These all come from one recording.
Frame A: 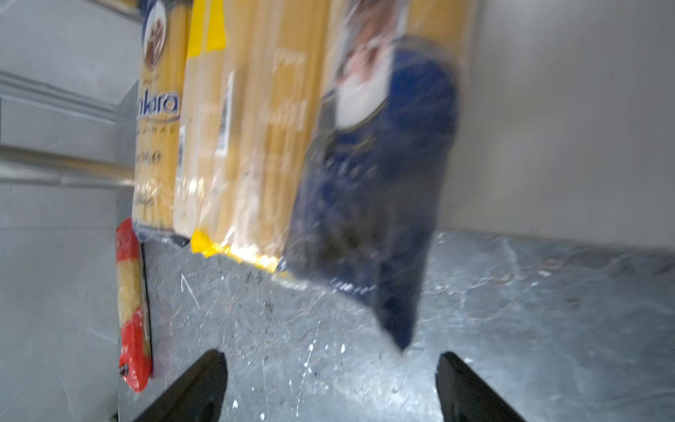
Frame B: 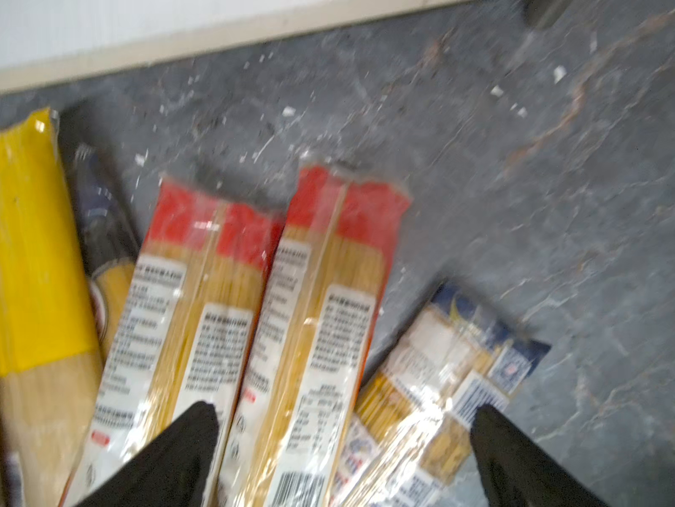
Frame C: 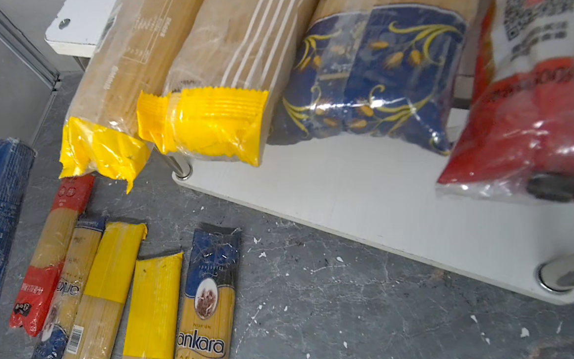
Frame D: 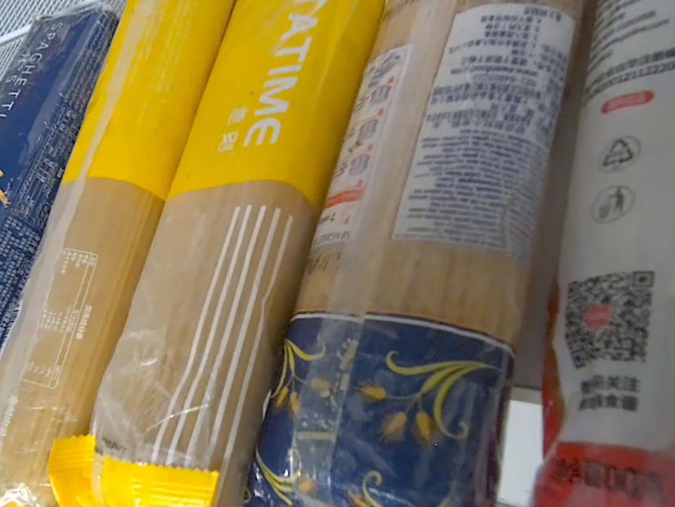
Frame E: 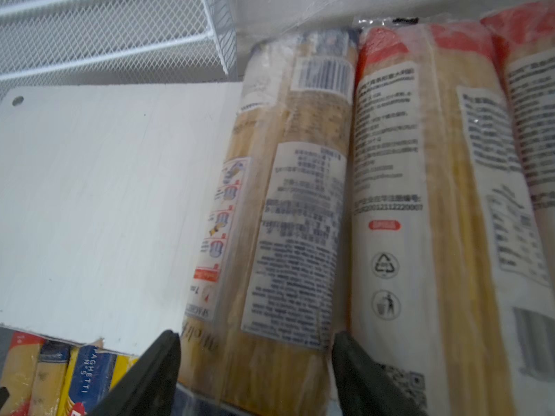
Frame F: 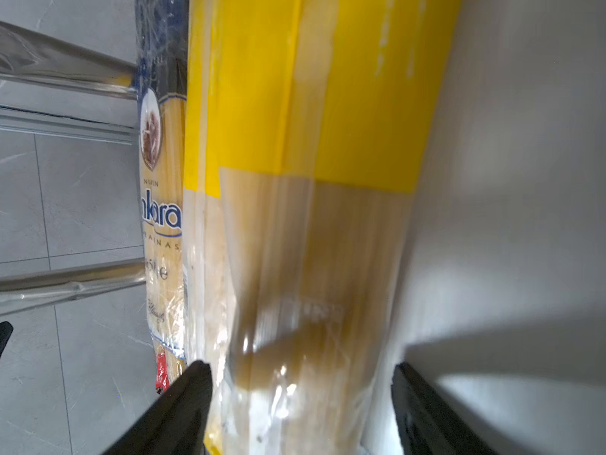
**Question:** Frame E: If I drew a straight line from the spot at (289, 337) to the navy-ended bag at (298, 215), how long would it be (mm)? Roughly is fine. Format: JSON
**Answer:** {"estimate_mm": 51}

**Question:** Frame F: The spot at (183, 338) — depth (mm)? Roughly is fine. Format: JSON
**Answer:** {"estimate_mm": 200}

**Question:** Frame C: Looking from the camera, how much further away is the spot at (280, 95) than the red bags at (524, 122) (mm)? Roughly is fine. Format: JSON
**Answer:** {"estimate_mm": 26}

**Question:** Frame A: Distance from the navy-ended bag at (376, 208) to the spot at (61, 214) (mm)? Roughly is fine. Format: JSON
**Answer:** {"estimate_mm": 832}

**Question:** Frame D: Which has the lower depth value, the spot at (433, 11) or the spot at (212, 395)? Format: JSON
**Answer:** {"estimate": "spot at (212, 395)"}

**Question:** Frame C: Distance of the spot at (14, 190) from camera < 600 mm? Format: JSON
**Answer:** {"estimate": true}

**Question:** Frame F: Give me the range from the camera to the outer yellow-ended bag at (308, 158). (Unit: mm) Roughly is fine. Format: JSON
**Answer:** {"estimate_mm": 74}

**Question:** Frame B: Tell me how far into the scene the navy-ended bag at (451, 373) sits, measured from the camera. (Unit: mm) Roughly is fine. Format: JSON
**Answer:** {"estimate_mm": 180}

